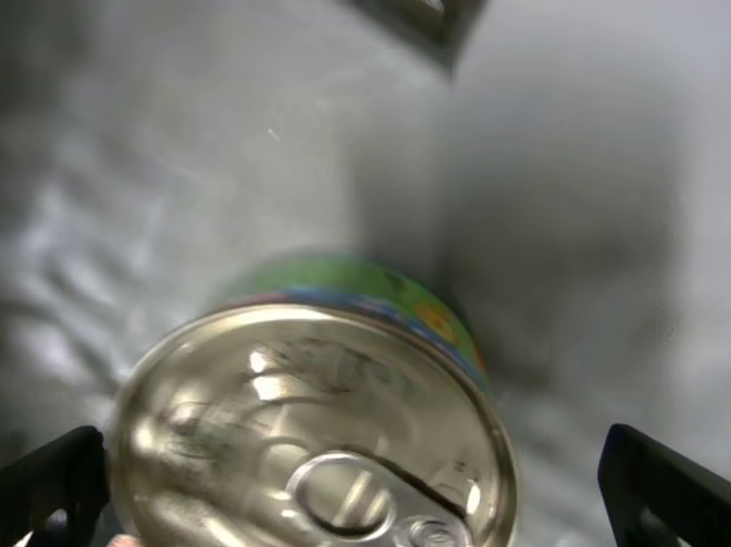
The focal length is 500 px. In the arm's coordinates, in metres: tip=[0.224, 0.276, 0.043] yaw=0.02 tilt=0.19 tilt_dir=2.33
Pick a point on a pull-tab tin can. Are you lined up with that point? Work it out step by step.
Pull-tab tin can: pixel (308, 438)
Spot straight below the gripper: (349, 452)
Offset right in the picture: about -0.005 m
Offset up in the picture: about 0.011 m
Picture right, in the arm's axes = (cos(yaw), sin(yaw)) = (cos(0.02), sin(0.02)) = (1.000, 0.020)
Picture up, in the arm's axes = (-sin(yaw), cos(yaw)) = (-0.020, 1.000)
Move = offset right * picture right + offset up * picture up = -0.005 * (1.000, 0.020) + 0.011 * (-0.020, 1.000) = (-0.005, 0.011) m
New position = tip + move = (0.224, 0.276) + (-0.005, 0.011) = (0.219, 0.287) m
Distance to move = sqrt((-0.005)^2 + 0.011^2) = 0.012 m
Lined up (within 0.02 m)? 0.012 < 0.02, so yes
